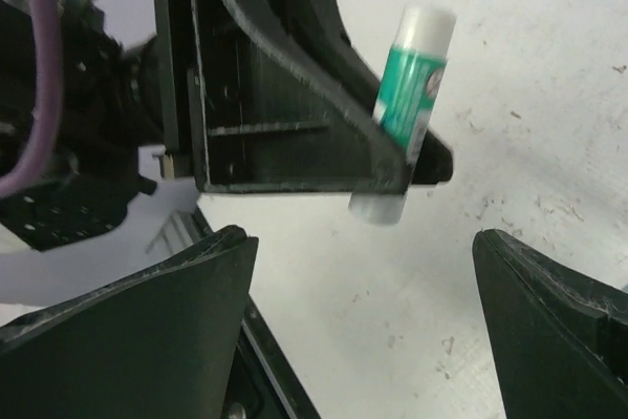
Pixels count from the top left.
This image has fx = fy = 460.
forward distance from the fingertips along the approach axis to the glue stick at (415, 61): 40 mm
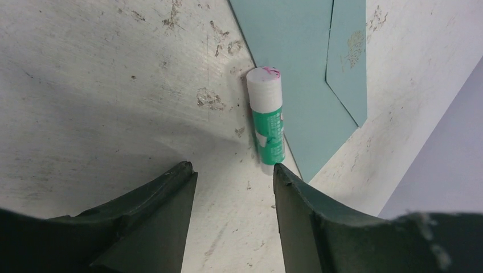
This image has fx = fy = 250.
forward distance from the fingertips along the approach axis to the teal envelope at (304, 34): 78 mm
